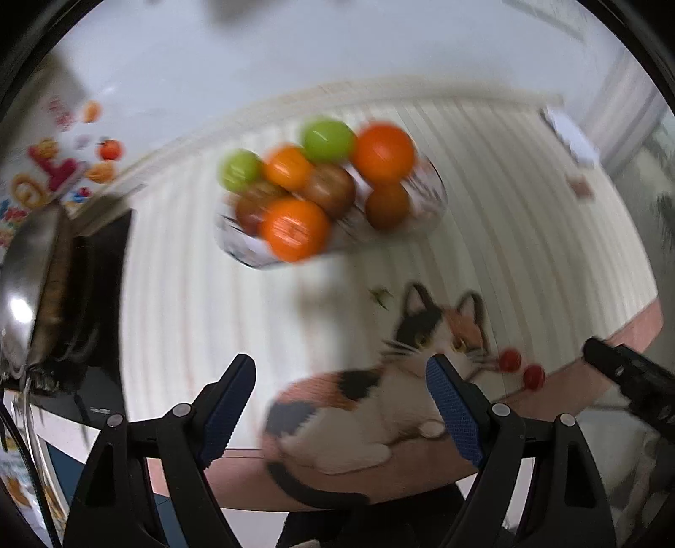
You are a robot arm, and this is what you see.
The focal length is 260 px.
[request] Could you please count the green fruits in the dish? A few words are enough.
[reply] Two green fruits
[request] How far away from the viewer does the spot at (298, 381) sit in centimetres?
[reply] 25.8 cm
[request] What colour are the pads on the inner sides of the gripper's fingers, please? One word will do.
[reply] Blue
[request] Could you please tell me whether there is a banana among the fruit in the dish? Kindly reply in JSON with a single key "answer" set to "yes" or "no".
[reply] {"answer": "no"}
